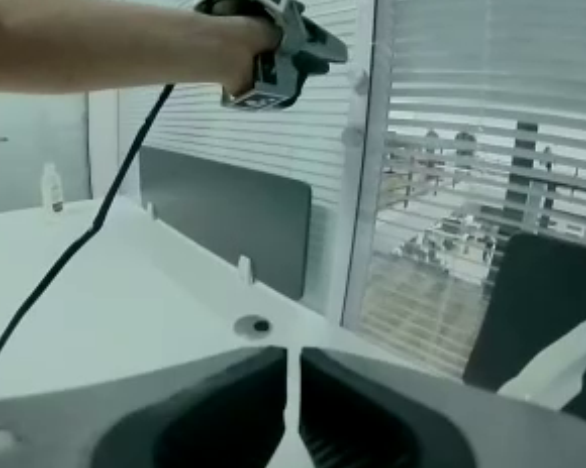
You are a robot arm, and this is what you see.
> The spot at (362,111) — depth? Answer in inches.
17.2 inches
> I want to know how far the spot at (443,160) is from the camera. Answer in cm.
38.1 centimetres
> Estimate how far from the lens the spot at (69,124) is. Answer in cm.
193.9 centimetres
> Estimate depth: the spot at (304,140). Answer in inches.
21.0 inches
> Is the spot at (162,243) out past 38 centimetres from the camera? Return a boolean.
true
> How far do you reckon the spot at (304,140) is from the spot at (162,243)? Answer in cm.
55.6 centimetres
